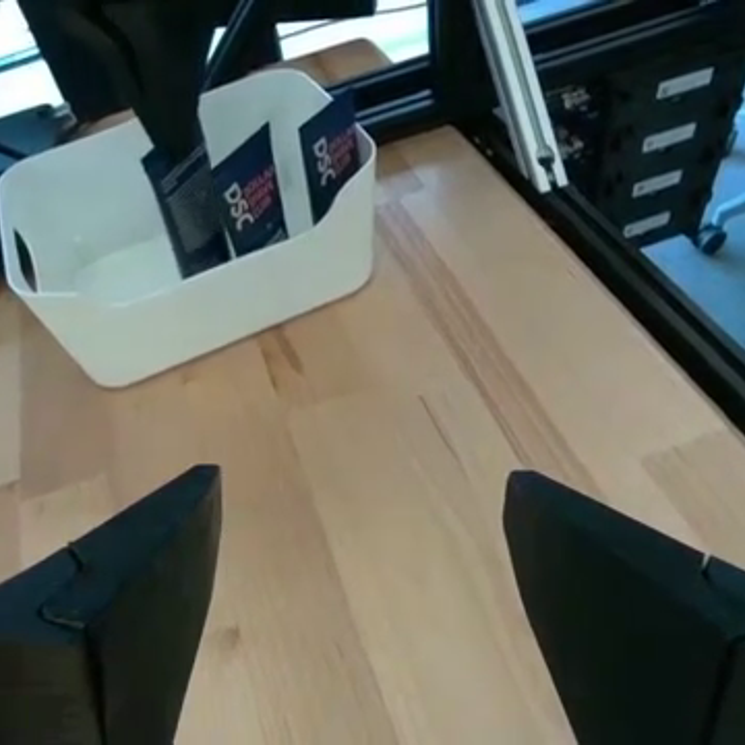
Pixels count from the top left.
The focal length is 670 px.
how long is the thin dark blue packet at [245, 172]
5.2 centimeters
